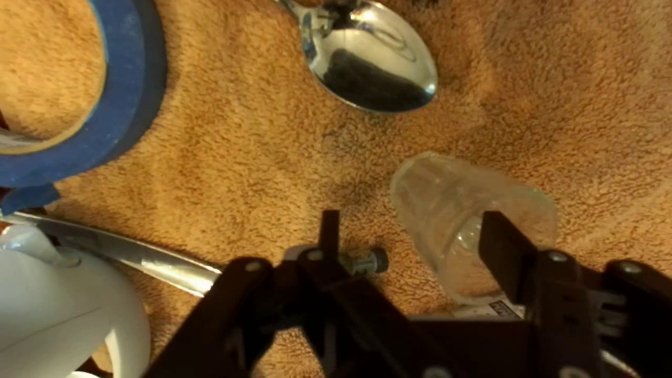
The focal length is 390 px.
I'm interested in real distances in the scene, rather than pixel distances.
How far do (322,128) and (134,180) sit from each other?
9.1 centimetres

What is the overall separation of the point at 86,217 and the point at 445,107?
0.179 m

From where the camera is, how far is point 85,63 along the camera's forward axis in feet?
0.543

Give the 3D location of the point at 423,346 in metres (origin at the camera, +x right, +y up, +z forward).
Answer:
(0.016, -0.031, 0.075)

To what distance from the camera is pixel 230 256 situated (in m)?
0.194

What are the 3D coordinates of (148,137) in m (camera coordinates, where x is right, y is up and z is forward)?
(-0.088, 0.024, 0.177)

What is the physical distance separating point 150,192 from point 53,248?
0.043m

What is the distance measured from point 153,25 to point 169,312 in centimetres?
13.7

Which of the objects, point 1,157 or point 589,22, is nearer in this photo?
point 1,157

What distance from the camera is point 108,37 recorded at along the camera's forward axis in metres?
0.142

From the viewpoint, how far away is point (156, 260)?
186 millimetres

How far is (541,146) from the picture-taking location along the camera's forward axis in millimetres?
203

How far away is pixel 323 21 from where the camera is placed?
163mm

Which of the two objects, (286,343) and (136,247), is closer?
(136,247)

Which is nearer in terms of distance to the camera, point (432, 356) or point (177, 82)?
point (432, 356)

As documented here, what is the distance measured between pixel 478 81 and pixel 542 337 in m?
0.141

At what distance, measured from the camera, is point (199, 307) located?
9.7 cm

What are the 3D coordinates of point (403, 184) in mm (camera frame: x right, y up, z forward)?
(32, 3, 189)

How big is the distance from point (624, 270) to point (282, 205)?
0.138m

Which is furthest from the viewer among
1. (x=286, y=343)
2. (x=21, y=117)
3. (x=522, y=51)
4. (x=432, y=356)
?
(x=286, y=343)

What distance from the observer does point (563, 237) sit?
8.48 inches

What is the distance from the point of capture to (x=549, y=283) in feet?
0.330

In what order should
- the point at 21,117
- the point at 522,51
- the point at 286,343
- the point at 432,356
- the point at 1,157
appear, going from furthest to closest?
1. the point at 286,343
2. the point at 522,51
3. the point at 21,117
4. the point at 1,157
5. the point at 432,356
